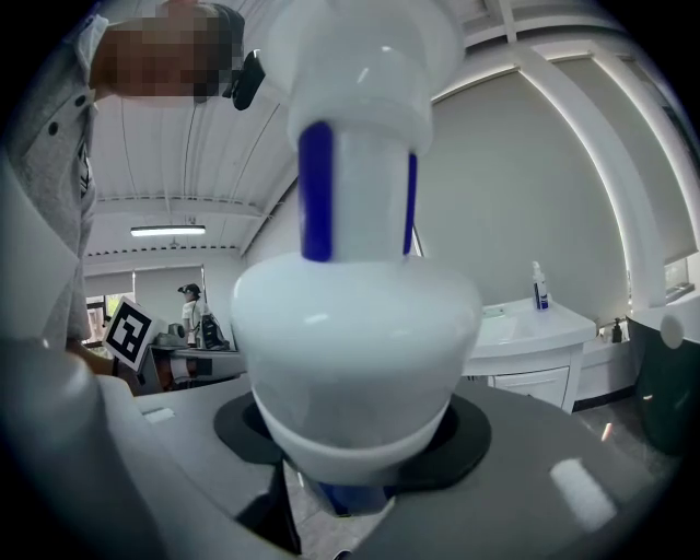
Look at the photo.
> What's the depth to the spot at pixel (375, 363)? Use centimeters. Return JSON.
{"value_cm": 3.5}
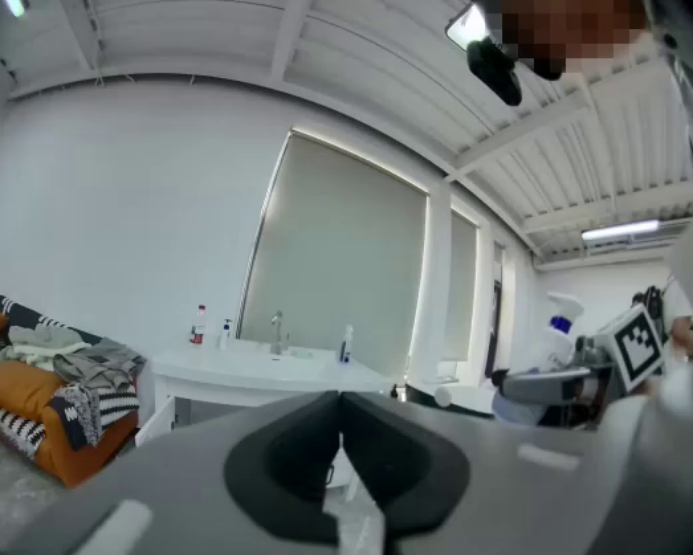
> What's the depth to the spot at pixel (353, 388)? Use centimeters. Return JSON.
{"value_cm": 78.1}
